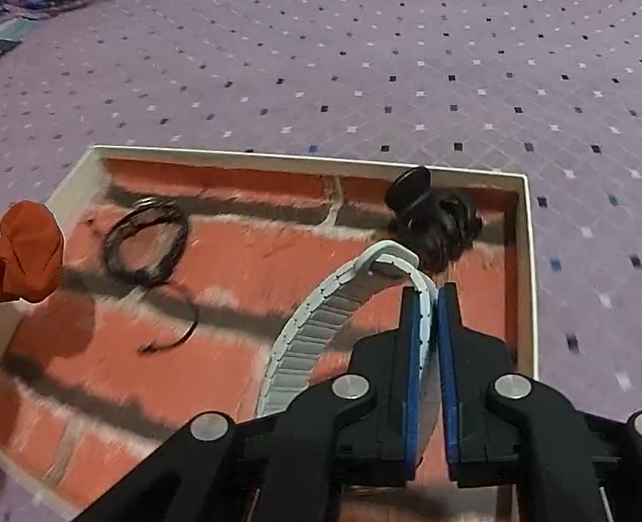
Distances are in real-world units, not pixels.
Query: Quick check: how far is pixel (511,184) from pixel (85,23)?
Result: ~828 mm
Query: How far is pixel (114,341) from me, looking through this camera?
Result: ~258 mm
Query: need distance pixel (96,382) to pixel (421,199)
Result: ~221 mm
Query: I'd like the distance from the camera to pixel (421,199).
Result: ~239 mm
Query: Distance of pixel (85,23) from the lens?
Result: ~693 mm
